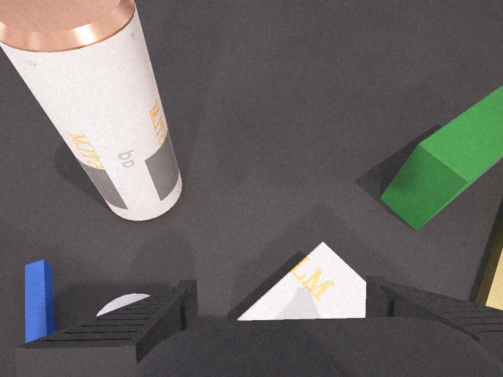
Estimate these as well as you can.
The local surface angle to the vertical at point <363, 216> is 90°.
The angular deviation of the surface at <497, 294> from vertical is 90°.
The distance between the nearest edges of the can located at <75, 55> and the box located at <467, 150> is 14.6 centimeters.
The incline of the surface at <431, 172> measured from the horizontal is 90°.
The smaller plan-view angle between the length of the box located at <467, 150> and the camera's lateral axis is 37°.
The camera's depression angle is 56°.
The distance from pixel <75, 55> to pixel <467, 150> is 20.1 centimeters.
